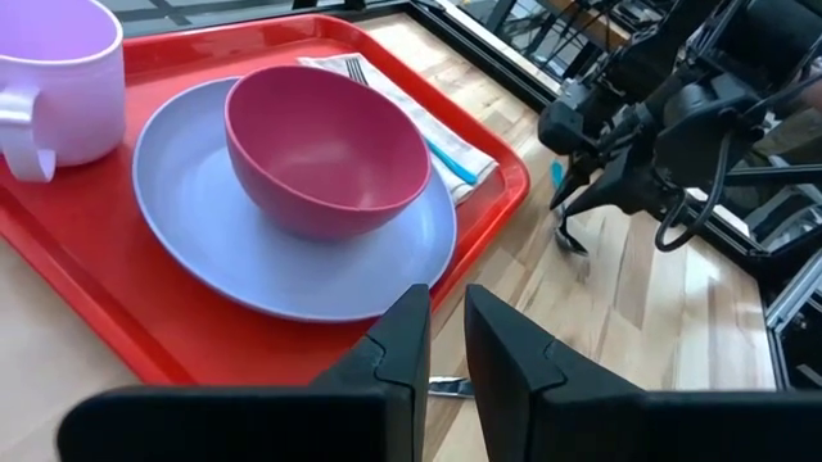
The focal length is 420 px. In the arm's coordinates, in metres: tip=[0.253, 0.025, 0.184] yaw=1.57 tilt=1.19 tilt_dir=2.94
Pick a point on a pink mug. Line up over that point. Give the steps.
Pink mug: pixel (61, 34)
Where the gripper would land: below the image
Offset right in the image ≈ -0.219 m
Offset up in the image ≈ 0.226 m
Image right, in the arm's axes = (cos(yaw), sin(yaw)) = (cos(1.57), sin(1.57)) = (0.001, 1.000)
Image up, in the arm's axes = (-sin(yaw), cos(yaw)) = (-1.000, 0.001)
Move = offset right × image right + offset up × image up = -0.219 × (0.001, 1.000) + 0.226 × (-1.000, 0.001) = (-0.226, -0.219) m
New position = tip + move = (0.253, 0.025) + (-0.226, -0.219) = (0.027, -0.194) m
Length of the move = √((-0.226)² + (-0.219)²) = 0.315 m
Lined up to begin with (within 0.02 m)? 0.315 ≥ 0.02, so no
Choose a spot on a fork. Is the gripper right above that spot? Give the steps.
Fork: pixel (352, 63)
Where the gripper would land: below the image
Offset right in the image ≈ -0.028 m
Offset up in the image ≈ 0.420 m
Image right, in the arm's axes = (cos(yaw), sin(yaw)) = (cos(1.57), sin(1.57)) = (0.001, 1.000)
Image up, in the arm's axes = (-sin(yaw), cos(yaw)) = (-1.000, 0.001)
Move = offset right × image right + offset up × image up = -0.028 × (0.001, 1.000) + 0.420 × (-1.000, 0.001) = (-0.420, -0.028) m
New position = tip + move = (0.253, 0.025) + (-0.420, -0.028) = (-0.167, -0.003) m
Length of the move = √((-0.420)² + (-0.028)²) = 0.421 m
Lined up (within 0.02 m)? 0.421 ≥ 0.02, so no
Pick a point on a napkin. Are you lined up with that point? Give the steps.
Napkin: pixel (478, 162)
Where the gripper would land: below the image
Offset right in the image ≈ 0.144 m
Offset up in the image ≈ 0.347 m
Image right, in the arm's axes = (cos(yaw), sin(yaw)) = (cos(1.57), sin(1.57)) = (0.001, 1.000)
Image up, in the arm's axes = (-sin(yaw), cos(yaw)) = (-1.000, 0.001)
Move = offset right × image right + offset up × image up = 0.144 × (0.001, 1.000) + 0.347 × (-1.000, 0.001) = (-0.347, 0.144) m
New position = tip + move = (0.253, 0.025) + (-0.347, 0.144) = (-0.094, 0.169) m
Length of the move = √((-0.347)² + 0.144²) = 0.376 m
Lined up (within 0.02 m)? 0.376 ≥ 0.02, so no
